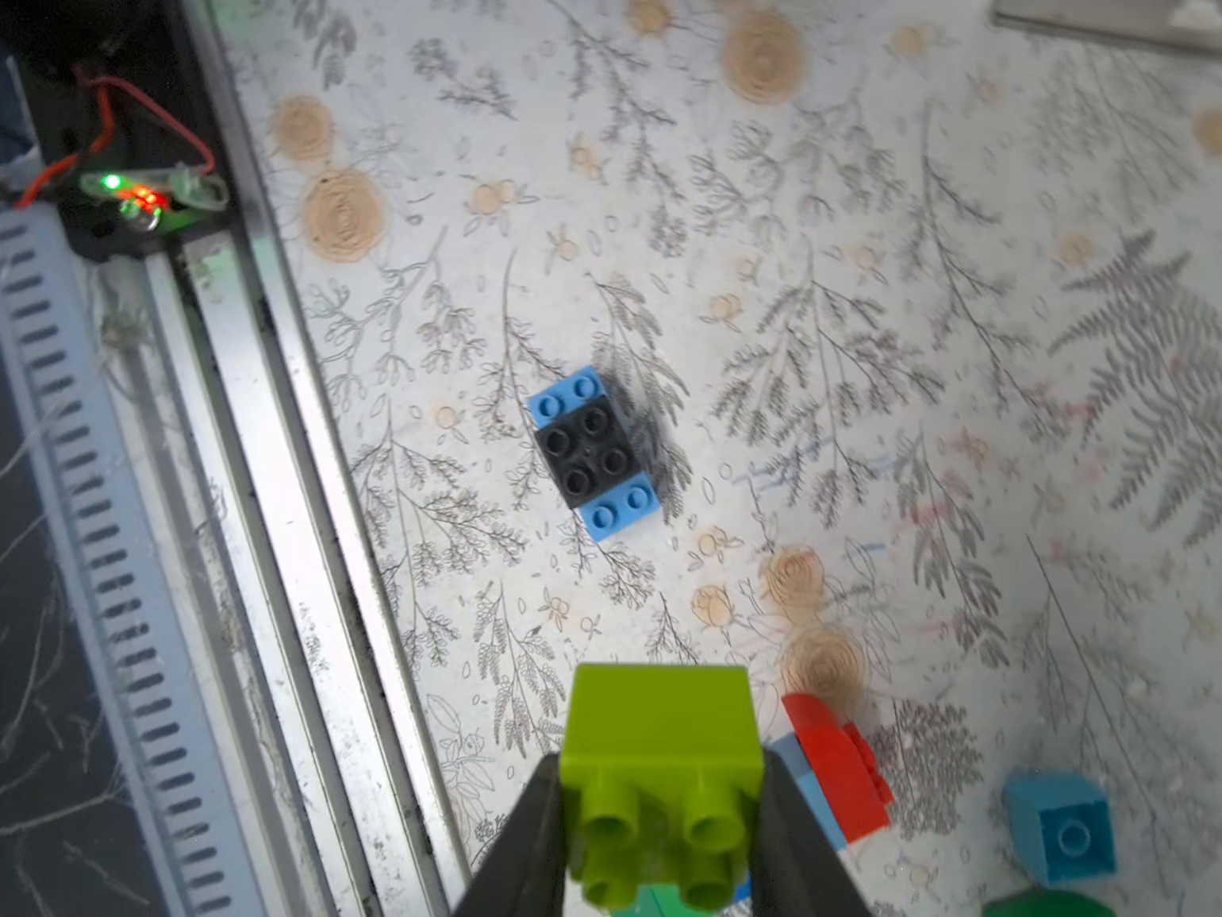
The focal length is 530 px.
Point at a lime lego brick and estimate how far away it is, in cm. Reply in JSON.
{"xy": [663, 749], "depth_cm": 8.5}
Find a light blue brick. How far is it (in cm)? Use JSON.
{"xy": [1060, 811], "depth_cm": 22.5}
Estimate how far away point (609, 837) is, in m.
0.082
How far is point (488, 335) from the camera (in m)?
0.243
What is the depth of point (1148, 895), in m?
0.245
